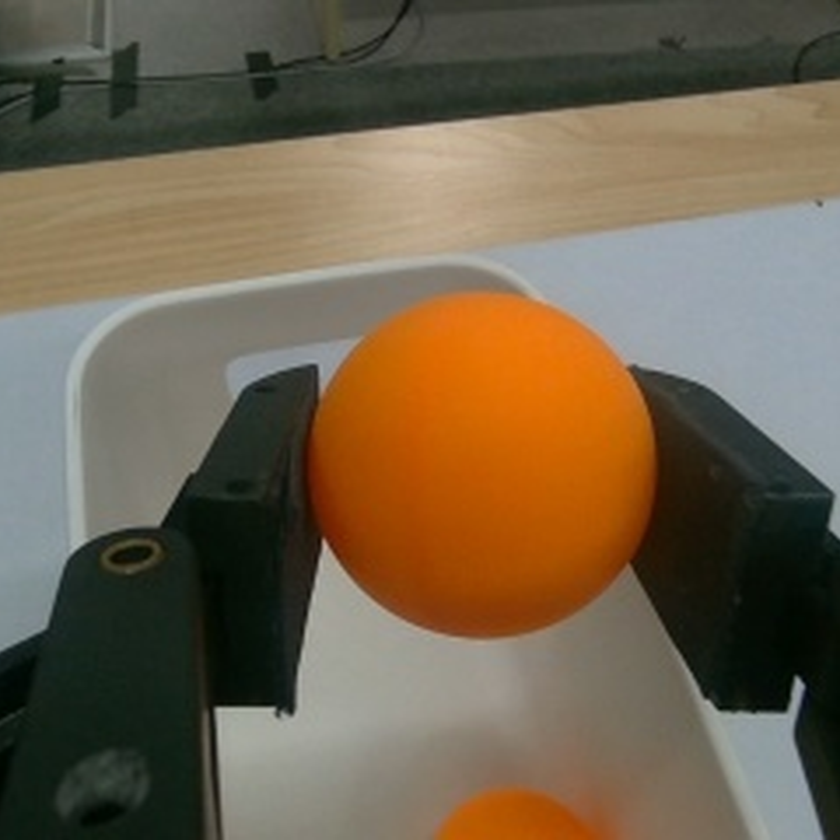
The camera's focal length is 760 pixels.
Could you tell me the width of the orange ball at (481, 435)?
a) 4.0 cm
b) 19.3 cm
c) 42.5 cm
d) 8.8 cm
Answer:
a
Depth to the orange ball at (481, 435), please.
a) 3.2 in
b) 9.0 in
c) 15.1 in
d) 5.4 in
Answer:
a
